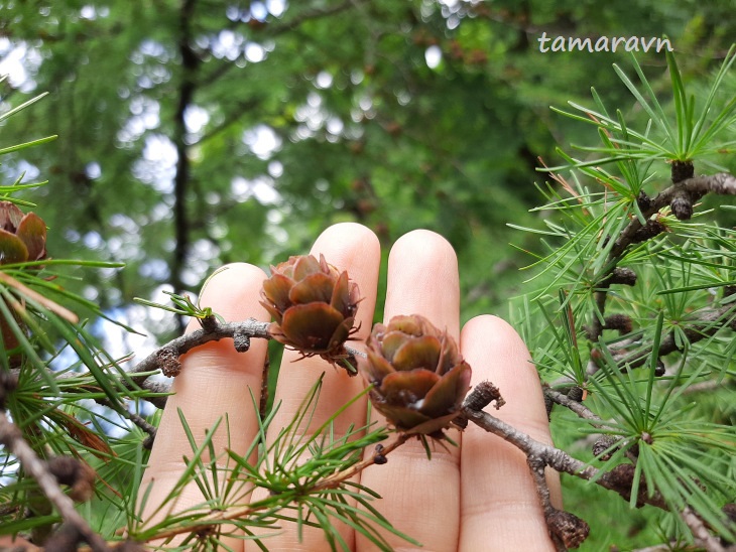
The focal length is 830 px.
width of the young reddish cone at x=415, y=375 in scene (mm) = 18
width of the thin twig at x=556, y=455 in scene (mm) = 4
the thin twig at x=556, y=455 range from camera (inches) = 6.7
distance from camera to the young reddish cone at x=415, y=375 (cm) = 15.2
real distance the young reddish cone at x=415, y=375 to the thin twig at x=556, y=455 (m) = 0.039
